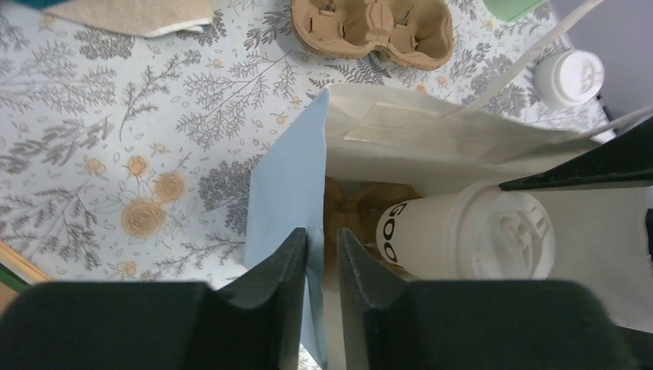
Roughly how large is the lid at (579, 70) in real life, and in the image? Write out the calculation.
True span ≈ 8.0 cm
Endpoints: (574, 101), (583, 51)
Apparent span = √((583 − 574)² + (101 − 51)²) = 51 px
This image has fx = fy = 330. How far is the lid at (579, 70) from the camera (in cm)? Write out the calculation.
Distance = focal length × true span / apparent span = 330 × 8.0 / 51 = 51.8 cm
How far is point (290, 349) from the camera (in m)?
0.09
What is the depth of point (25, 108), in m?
0.32
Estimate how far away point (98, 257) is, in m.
0.33
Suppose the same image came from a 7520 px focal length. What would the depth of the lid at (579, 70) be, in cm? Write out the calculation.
Distance = focal length × true span / apparent span = 7520 × 8.0 / 51 = 1179.6 cm
